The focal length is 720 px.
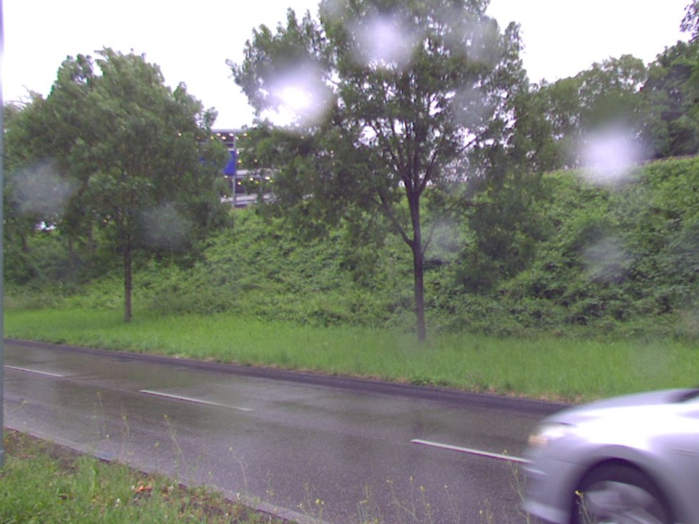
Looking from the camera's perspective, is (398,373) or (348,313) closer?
(398,373)

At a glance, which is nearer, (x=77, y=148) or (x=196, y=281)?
(x=77, y=148)

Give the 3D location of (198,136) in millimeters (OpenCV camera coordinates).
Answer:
(-5563, -4522, 27549)

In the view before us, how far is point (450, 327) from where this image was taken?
20.2 meters

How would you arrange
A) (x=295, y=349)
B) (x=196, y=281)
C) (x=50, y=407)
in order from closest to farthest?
1. (x=50, y=407)
2. (x=295, y=349)
3. (x=196, y=281)

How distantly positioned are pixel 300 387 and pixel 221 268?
22.5 m

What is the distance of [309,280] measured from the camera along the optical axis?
3052cm

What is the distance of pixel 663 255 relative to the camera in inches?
790

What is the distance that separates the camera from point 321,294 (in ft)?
89.2

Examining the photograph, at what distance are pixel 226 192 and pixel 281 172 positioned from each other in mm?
9815

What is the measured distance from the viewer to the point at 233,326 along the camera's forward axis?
2359cm

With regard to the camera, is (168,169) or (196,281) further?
(196,281)

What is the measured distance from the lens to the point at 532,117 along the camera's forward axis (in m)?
15.7

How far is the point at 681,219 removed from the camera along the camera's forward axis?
2118cm

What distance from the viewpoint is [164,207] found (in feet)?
89.2

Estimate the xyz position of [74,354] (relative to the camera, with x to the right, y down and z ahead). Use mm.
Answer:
(-7668, 2526, 21072)

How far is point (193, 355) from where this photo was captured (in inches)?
689

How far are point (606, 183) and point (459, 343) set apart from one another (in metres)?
12.3

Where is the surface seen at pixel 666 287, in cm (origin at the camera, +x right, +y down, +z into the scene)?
(820, 64, 1800)

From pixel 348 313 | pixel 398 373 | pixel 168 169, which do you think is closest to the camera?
pixel 398 373

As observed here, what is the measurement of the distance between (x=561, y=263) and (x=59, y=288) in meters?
32.4

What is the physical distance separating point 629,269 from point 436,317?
5.85 m

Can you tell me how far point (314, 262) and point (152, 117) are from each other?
8.86 meters
